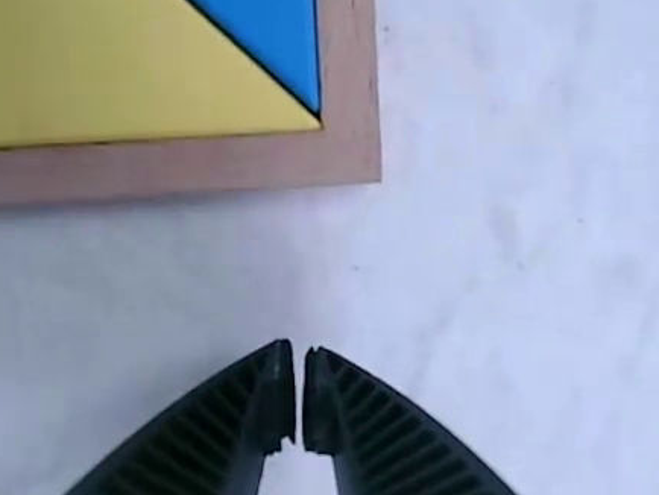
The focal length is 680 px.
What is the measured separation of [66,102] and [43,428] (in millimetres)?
61

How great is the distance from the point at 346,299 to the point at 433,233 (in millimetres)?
21

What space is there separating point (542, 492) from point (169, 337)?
0.080 meters

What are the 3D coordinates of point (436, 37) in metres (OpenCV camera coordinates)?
(0.020, -0.040, 0.132)

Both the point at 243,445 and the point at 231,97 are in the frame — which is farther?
the point at 231,97

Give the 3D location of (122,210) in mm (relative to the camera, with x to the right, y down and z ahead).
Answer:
(-39, -7, 131)

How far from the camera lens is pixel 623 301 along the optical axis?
0.133 m

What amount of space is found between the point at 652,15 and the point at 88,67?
0.347 ft

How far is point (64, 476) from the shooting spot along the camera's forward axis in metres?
0.132

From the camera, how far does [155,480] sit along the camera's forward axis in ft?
0.311

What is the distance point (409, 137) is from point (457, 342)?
0.134 feet

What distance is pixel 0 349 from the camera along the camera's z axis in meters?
0.130

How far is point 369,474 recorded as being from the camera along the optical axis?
0.316ft

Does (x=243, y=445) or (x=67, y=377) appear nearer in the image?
(x=243, y=445)

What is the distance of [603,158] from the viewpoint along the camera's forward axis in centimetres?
13.3

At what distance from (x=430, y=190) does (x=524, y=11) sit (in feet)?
0.124

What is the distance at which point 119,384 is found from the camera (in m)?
0.131

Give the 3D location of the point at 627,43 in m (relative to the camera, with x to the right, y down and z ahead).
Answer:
(0.057, -0.039, 0.133)

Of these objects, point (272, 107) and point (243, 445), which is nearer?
point (243, 445)

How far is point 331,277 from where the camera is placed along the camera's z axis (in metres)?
0.132

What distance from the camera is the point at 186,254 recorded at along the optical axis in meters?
0.131
